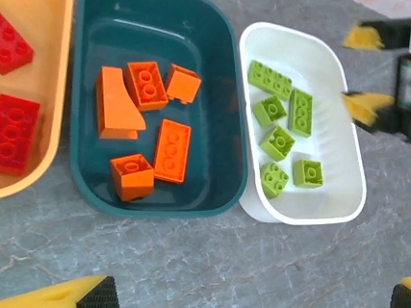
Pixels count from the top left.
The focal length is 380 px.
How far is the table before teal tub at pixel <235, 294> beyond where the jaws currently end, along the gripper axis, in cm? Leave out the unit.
23.0
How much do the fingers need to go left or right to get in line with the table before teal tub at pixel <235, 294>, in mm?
20 left
